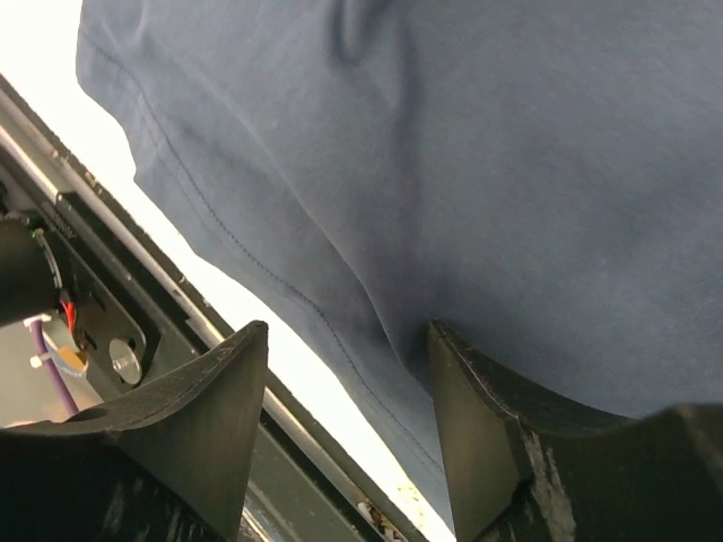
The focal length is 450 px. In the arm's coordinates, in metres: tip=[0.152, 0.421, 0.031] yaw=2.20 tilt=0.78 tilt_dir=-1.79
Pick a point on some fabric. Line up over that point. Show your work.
Fabric: pixel (495, 168)
Going straight down, the gripper lands at: (372, 315)
Gap right in the image: about 0.042 m
Gap up in the image: about 0.054 m
Image right, in the arm's axes = (cos(yaw), sin(yaw)) = (cos(2.20), sin(2.20)) = (-0.589, 0.808)
Image up, in the arm's axes = (-sin(yaw), cos(yaw)) = (-0.808, -0.589)
Move = gap right * image right + gap up * image up = 0.042 * (-0.589, 0.808) + 0.054 * (-0.808, -0.589) = (-0.068, 0.002) m
New position = tip + move = (0.152, 0.421) + (-0.068, 0.002) = (0.084, 0.423) m
Distance to move = sqrt((-0.068)^2 + 0.002^2) = 0.068 m
Lined up already (within 0.02 m)? 0.068 >= 0.02, so no
